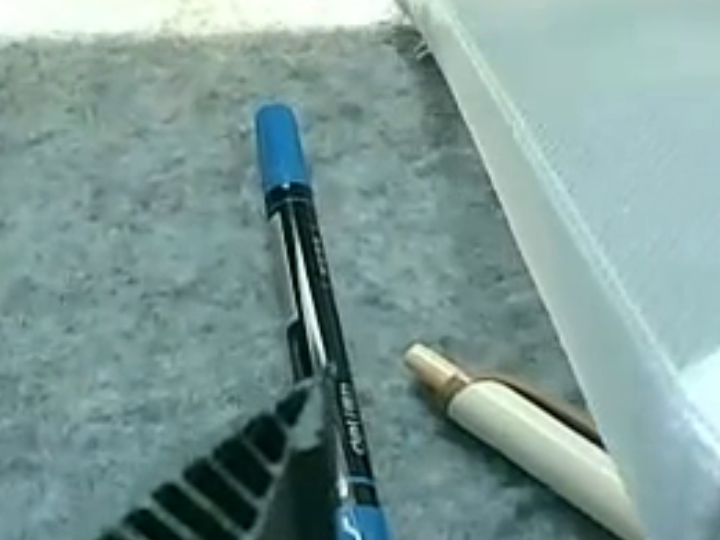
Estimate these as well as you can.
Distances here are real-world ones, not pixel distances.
how far apart the spot at (235, 15) and the spot at (525, 428) 141 mm.
How far is the spot at (525, 428) from me, looking through this camera? 219 mm.
Can you tell how much farther the camera is from the spot at (235, 15) than from the spot at (4, 538)? 86 mm.
Next, the distance between the spot at (398, 122) and the spot at (633, 241). 74 mm.
